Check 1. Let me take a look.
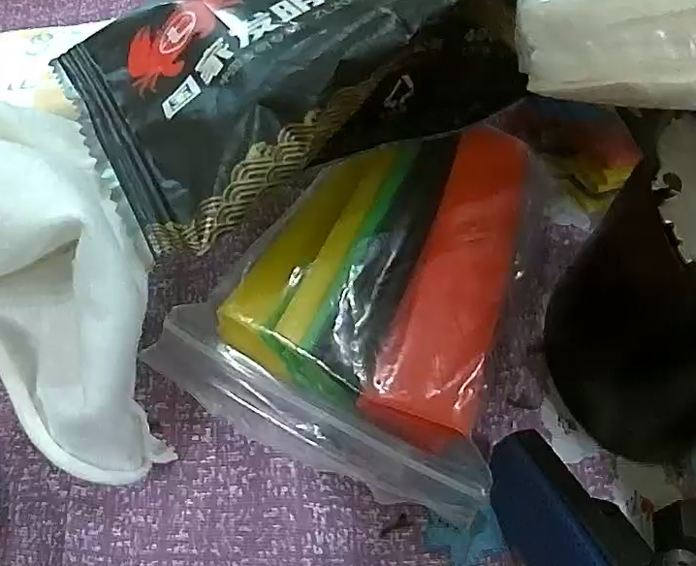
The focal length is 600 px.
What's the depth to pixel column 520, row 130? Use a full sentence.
The range from the camera to pixel column 520, row 130 is 16.5 centimeters.
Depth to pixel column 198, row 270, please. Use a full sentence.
Along the camera's viewing axis, pixel column 198, row 270 is 12.4 centimeters out.
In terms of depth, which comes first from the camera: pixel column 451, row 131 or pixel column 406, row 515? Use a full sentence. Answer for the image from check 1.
Between pixel column 451, row 131 and pixel column 406, row 515, the one that comes first in depth is pixel column 406, row 515.
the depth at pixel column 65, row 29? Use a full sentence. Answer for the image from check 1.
Pixel column 65, row 29 sits 14.9 centimeters from the camera.
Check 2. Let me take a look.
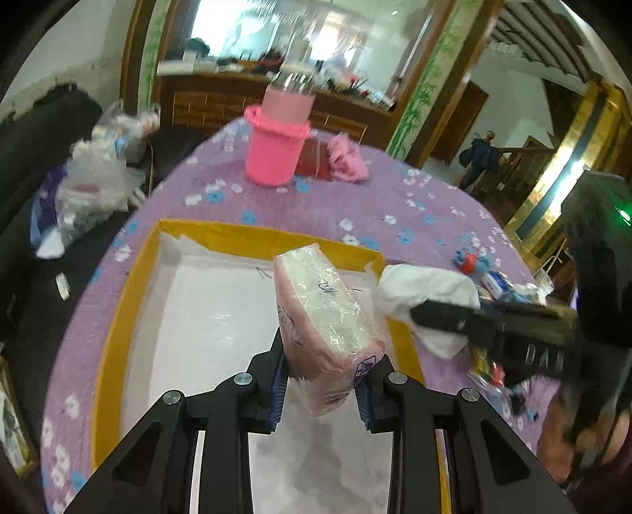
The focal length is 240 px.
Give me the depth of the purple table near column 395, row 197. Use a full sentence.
The distance between the lens and the purple table near column 395, row 197 is 44.8 centimeters.
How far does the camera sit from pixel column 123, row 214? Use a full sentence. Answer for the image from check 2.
Measured from the camera, pixel column 123, row 214 is 60.9 centimeters away.
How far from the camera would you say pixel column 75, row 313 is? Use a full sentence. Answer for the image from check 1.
The camera sees pixel column 75, row 313 at a depth of 8.8 centimeters.
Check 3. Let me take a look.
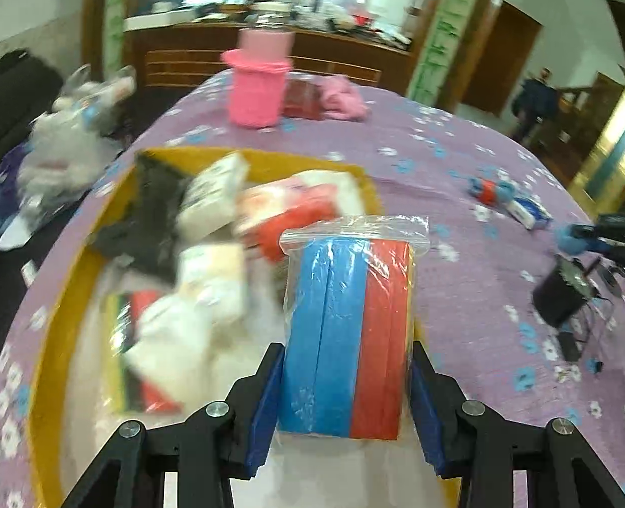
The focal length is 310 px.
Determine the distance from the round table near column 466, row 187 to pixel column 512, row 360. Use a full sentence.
The round table near column 466, row 187 and pixel column 512, row 360 sit about 28.4 centimeters from each other.
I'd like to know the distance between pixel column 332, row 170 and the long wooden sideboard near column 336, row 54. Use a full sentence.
Going straight from pixel column 332, row 170 to the long wooden sideboard near column 336, row 54 covers 95.4 centimeters.
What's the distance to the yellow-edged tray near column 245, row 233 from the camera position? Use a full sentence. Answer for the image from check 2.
The distance between the camera and the yellow-edged tray near column 245, row 233 comes out to 22.0 centimeters.
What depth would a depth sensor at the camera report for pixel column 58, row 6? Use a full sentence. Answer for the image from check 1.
From where the picture was taken, pixel column 58, row 6 is about 17.6 centimeters away.
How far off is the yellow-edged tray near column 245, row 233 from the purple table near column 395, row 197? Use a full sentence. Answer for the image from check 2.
distance from the purple table near column 395, row 197 to the yellow-edged tray near column 245, row 233 is roughly 33.3 centimeters
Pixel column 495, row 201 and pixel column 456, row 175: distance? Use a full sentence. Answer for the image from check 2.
Pixel column 495, row 201 and pixel column 456, row 175 sit about 122.3 centimeters from each other.
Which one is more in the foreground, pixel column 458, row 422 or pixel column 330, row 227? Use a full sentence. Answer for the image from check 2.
Between pixel column 458, row 422 and pixel column 330, row 227, the lens is nearest to pixel column 458, row 422.
